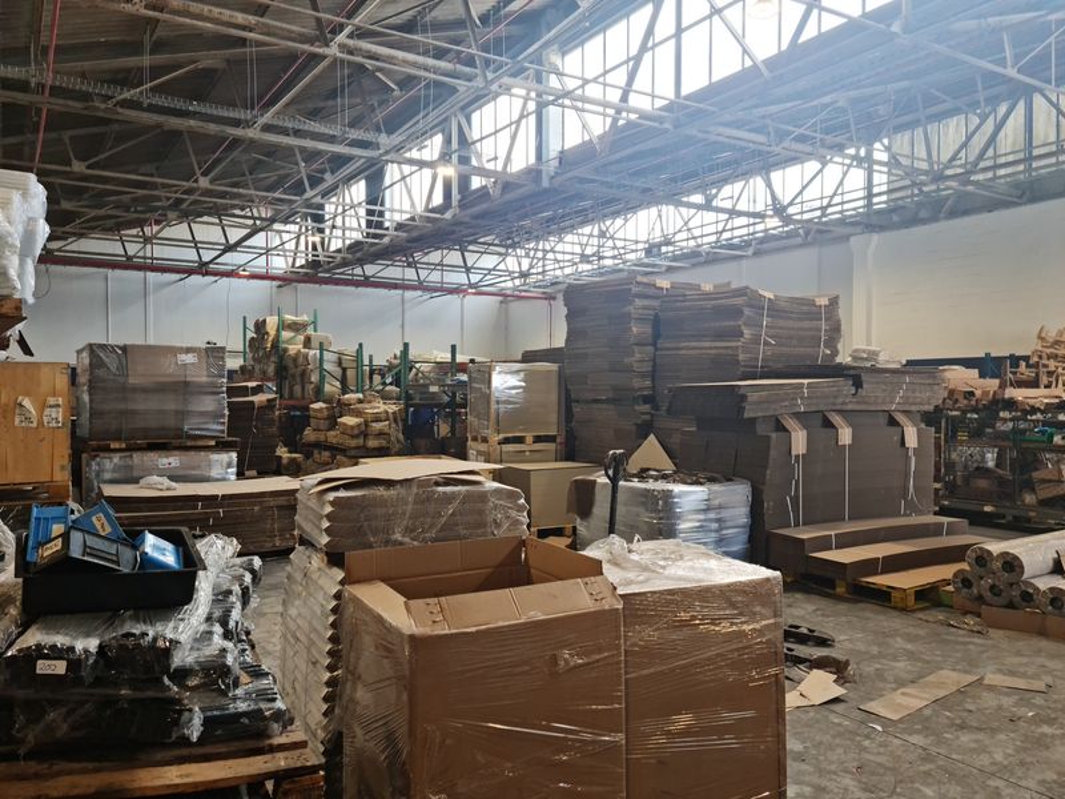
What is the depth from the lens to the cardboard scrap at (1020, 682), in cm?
438.0
